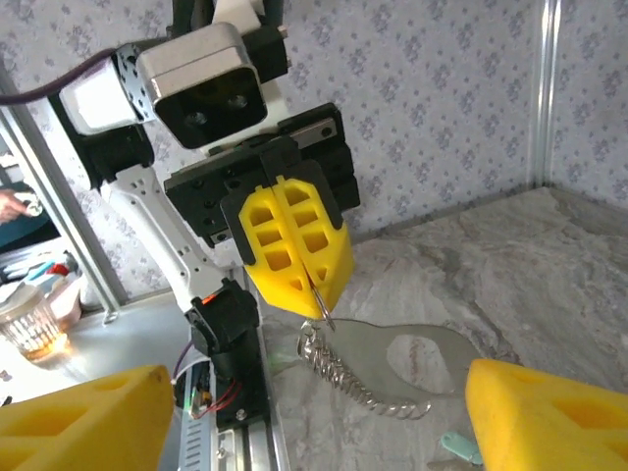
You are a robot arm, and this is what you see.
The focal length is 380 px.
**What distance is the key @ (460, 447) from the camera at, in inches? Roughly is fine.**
16 inches

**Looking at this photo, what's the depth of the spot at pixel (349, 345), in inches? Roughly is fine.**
23 inches

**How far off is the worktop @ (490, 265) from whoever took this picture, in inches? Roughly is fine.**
27 inches

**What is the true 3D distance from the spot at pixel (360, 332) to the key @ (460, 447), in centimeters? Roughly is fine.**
22 centimeters

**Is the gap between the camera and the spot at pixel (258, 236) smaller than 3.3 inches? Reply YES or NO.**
NO

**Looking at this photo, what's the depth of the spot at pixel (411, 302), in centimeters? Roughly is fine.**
63 centimeters

